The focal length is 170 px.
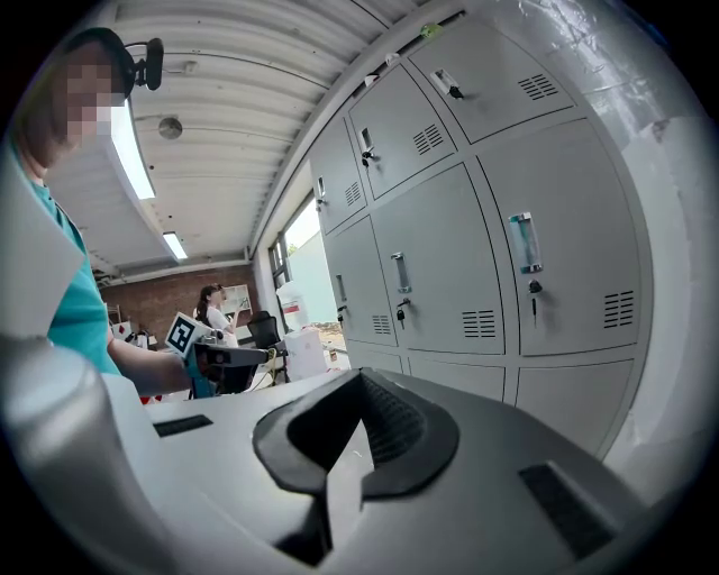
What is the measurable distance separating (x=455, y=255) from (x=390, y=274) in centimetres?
18.8

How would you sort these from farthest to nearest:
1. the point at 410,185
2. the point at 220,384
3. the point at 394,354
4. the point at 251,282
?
the point at 251,282 → the point at 394,354 → the point at 410,185 → the point at 220,384

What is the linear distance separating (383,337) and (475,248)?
37.4 cm

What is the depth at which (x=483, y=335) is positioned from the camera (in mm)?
312

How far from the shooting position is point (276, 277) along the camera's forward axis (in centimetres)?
373.5

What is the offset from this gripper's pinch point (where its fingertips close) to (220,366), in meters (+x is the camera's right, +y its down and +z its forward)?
(-0.236, 0.087, 0.121)

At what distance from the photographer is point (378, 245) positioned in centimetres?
49.4

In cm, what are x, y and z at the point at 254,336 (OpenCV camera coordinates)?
(-180.2, 85.0, 253.0)

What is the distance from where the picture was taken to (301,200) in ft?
7.491

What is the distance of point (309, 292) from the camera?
104.59 inches

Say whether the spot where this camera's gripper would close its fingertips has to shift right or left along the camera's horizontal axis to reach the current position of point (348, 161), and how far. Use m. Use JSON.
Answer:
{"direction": "left", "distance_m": 0.037}

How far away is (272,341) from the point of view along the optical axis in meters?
2.671

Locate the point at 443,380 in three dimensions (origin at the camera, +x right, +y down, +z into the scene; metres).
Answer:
(0.221, 0.253, 0.396)

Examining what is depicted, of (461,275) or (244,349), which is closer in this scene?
(244,349)

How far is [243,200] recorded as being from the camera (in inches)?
86.97

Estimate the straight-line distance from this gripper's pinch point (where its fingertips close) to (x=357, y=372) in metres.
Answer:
0.008

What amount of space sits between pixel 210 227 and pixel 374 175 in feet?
11.903

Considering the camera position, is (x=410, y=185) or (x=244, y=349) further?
(x=410, y=185)

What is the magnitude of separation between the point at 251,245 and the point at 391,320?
4.529 meters

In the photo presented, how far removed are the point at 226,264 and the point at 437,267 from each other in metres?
4.995

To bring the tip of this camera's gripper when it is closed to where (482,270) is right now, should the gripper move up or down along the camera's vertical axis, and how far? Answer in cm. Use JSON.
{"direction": "up", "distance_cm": 8.6}

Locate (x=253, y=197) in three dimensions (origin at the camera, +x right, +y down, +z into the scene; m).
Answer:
(-1.700, -1.409, 2.232)

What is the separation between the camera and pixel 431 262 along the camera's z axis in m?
0.380

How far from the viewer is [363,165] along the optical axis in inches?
18.87

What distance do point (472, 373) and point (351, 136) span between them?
822 millimetres

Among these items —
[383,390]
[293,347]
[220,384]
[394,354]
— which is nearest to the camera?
[383,390]
